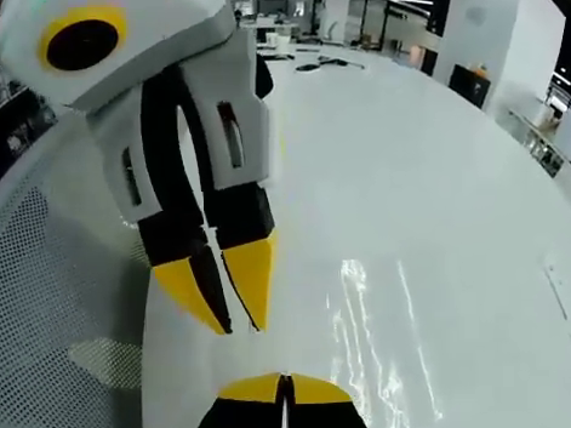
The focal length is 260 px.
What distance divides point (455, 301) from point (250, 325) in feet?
0.71

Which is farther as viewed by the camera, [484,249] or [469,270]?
[484,249]

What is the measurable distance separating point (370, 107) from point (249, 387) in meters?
0.64

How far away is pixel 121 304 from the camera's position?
195mm

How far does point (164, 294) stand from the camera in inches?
8.28

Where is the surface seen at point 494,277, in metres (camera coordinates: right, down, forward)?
(0.277, 0.070, 0.248)

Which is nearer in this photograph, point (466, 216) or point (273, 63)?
point (466, 216)

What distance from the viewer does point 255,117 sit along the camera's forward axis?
0.09m

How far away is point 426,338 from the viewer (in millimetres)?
194

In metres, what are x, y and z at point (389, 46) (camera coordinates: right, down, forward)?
(2.470, -4.167, 4.870)

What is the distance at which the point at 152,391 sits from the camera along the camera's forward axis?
0.481ft

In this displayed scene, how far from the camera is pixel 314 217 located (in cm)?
28.9

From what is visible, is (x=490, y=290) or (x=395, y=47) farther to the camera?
(x=395, y=47)

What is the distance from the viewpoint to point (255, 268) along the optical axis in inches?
4.73

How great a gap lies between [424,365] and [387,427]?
0.07m

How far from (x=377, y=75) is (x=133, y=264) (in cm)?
105.6

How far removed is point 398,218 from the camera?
30.2cm
